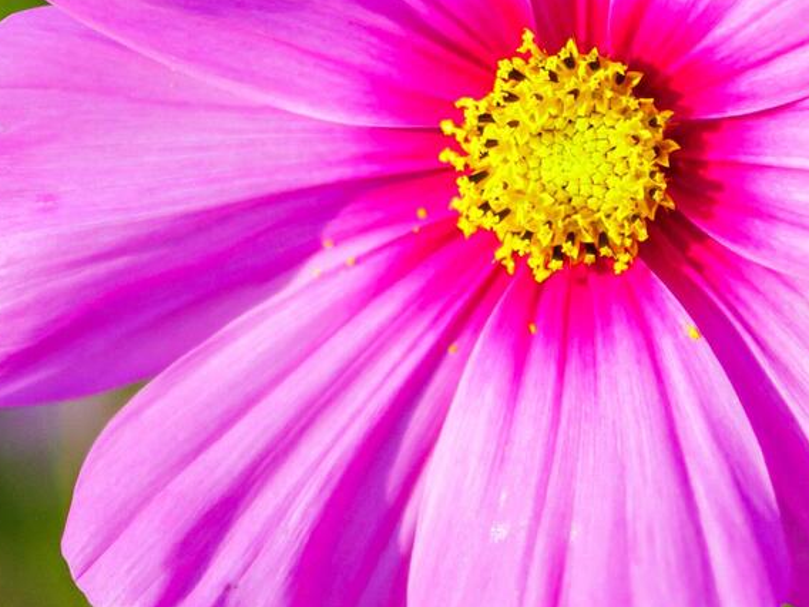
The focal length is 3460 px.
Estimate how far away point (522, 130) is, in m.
0.223
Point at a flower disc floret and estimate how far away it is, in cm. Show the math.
Location: (560, 160)
Endpoints: (534, 37), (577, 262)
Apparent span = √((577 - 534)² + (262 - 37)²) = 229 px
Physical span ≈ 1.5 cm
Depth = focal length · physical span / apparent span = 3460 · 1.5 / 229 = 22.7 cm
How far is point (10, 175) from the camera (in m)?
0.211
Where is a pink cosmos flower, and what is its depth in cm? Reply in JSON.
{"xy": [514, 188], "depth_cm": 22.1}
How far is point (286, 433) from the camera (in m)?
0.219
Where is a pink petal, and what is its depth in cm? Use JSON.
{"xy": [284, 478], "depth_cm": 21.8}
